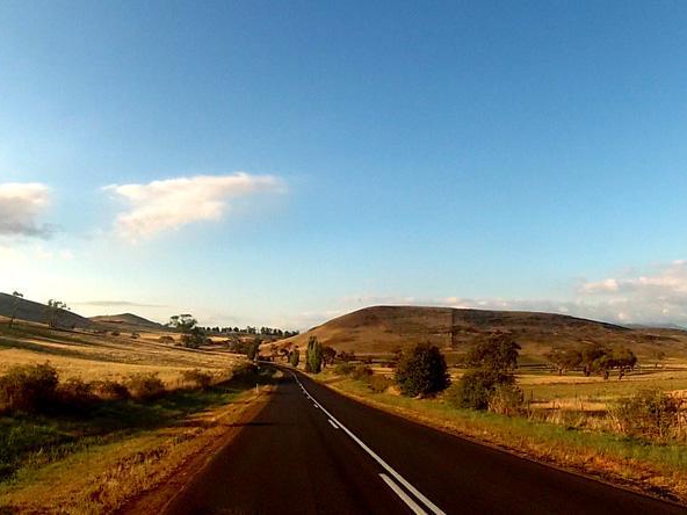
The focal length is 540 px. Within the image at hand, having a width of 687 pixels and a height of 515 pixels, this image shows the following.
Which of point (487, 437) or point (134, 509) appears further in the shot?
point (487, 437)

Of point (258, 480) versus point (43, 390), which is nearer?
point (258, 480)

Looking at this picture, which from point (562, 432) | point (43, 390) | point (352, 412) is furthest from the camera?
point (352, 412)

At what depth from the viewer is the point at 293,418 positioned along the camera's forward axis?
2865 cm

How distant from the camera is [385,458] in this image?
14866mm

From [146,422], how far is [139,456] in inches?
443

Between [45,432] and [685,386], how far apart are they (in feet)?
255

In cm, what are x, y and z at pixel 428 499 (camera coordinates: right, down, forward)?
(156, 444, 993)

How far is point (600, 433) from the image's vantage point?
1944 cm

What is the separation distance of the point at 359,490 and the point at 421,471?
262cm

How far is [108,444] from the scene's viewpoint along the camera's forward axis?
19496 millimetres

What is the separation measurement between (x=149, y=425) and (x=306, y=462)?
45.8 ft

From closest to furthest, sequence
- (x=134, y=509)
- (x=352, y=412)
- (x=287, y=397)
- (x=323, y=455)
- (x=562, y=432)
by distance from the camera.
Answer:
(x=134, y=509), (x=323, y=455), (x=562, y=432), (x=352, y=412), (x=287, y=397)

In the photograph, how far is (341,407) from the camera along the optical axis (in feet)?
121

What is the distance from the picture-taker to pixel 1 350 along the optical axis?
3065 inches

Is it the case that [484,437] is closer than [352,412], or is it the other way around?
[484,437]

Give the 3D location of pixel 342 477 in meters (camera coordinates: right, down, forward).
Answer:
(-0.01, 4.98, 12.24)

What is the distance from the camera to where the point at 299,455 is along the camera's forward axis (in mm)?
15863

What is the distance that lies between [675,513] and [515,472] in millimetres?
4042

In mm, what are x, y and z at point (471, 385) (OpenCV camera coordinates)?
(7892, 7926, 33347)

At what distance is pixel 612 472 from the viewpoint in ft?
43.1

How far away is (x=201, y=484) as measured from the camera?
1158 cm

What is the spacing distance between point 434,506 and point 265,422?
18.0 meters
